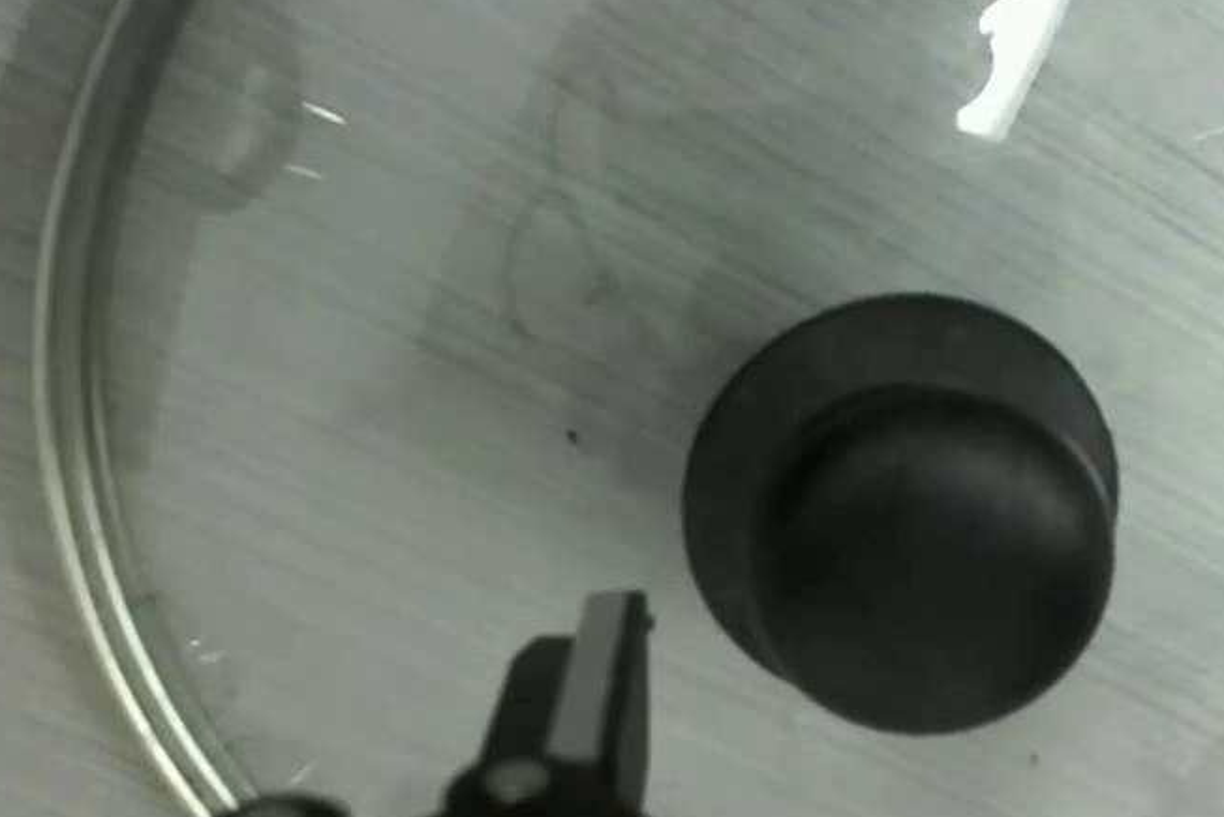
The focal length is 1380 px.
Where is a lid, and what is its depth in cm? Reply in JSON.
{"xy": [584, 87], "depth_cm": 20.7}
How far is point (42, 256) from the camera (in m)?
0.207
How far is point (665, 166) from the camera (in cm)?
21.1
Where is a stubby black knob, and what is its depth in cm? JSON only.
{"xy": [902, 453], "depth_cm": 16.6}
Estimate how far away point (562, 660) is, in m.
0.146
